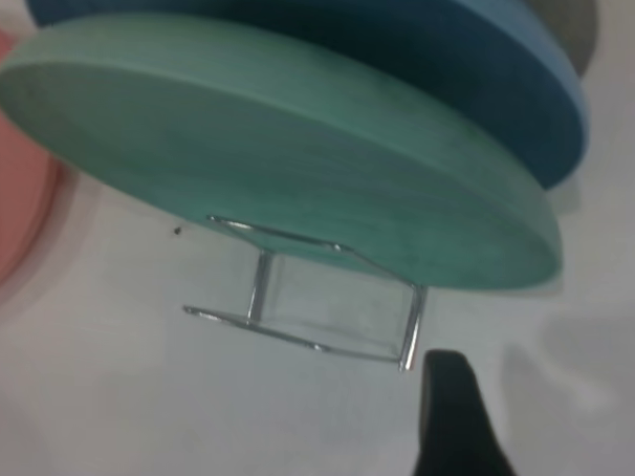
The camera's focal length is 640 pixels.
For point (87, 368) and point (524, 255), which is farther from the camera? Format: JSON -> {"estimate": "point (87, 368)"}
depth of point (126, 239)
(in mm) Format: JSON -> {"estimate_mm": 379}
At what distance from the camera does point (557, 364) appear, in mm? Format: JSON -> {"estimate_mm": 299}
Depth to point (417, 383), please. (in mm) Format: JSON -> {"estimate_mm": 315}
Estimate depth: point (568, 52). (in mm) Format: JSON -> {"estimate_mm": 327}
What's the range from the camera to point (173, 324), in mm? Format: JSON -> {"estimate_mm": 360}
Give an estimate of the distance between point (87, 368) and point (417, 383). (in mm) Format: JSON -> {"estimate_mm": 190}
